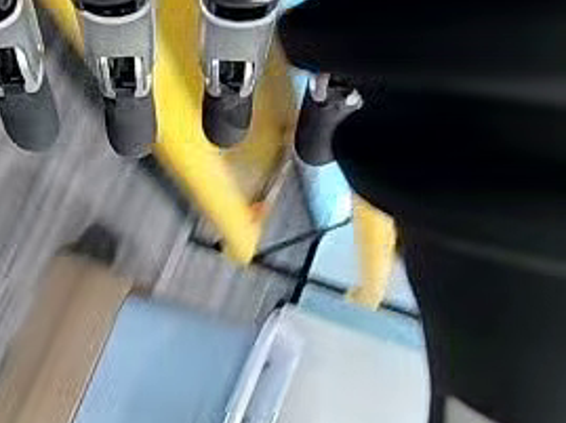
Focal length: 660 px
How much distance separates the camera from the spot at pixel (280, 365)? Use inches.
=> 34.6 in
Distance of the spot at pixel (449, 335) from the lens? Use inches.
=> 2.8 in
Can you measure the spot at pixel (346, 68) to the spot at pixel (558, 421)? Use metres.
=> 0.039 m
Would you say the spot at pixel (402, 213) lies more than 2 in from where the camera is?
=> yes
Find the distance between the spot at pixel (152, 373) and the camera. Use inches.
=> 30.2 in
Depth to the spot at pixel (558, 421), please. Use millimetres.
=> 65 mm
